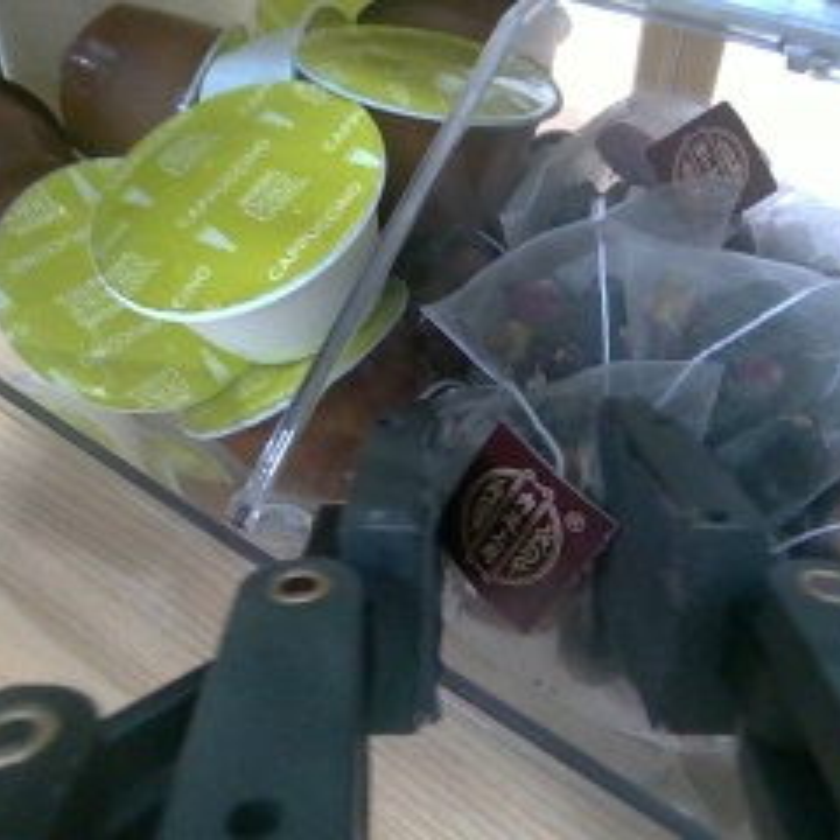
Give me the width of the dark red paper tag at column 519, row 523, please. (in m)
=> ~0.017 m
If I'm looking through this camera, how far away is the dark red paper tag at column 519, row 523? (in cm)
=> ~8.7 cm
